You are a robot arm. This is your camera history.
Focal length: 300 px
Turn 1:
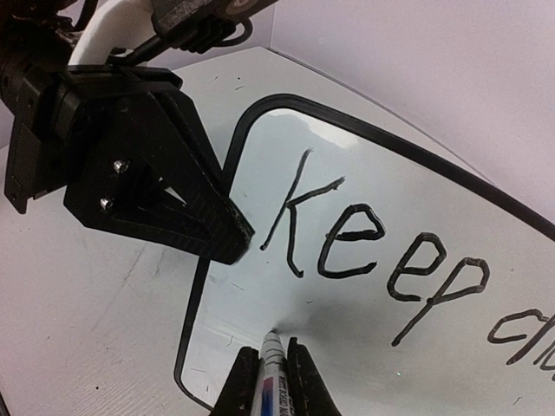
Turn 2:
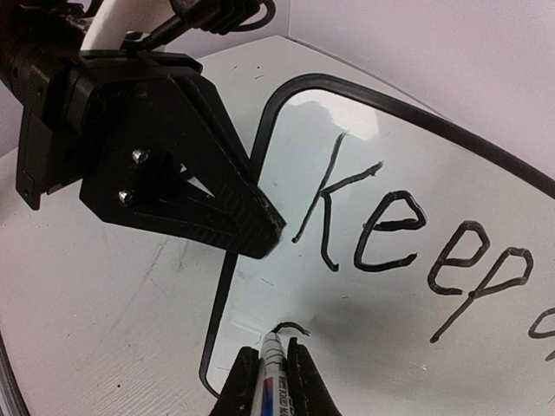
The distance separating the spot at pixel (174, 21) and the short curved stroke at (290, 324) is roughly fourteen centimetres.
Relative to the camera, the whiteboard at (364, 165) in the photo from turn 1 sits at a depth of ten centimetres.
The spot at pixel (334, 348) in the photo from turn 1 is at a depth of thirteen centimetres.
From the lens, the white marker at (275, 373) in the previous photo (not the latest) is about seven centimetres away.
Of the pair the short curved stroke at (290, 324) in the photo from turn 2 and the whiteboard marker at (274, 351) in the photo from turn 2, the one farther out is the short curved stroke.
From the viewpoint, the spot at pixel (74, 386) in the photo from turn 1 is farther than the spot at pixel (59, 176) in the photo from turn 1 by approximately nine centimetres.
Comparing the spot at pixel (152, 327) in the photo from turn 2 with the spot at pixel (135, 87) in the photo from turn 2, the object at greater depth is the spot at pixel (152, 327) in the photo from turn 2.
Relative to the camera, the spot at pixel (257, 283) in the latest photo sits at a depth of thirteen centimetres.
